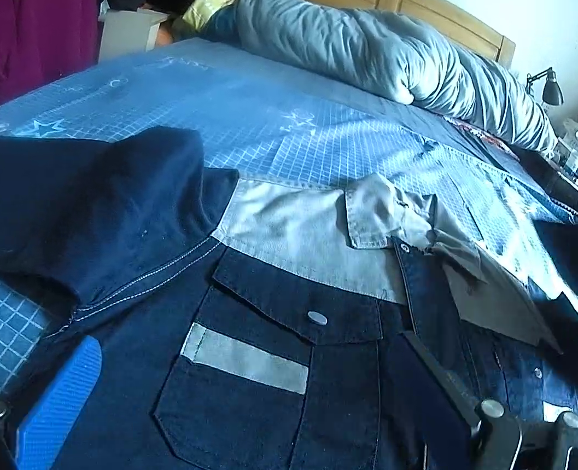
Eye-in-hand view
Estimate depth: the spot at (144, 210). About 0.214m.
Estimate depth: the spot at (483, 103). About 1.021m.
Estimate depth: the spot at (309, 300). About 0.245m.
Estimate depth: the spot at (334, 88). About 0.884m.
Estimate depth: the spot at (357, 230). About 0.335m.
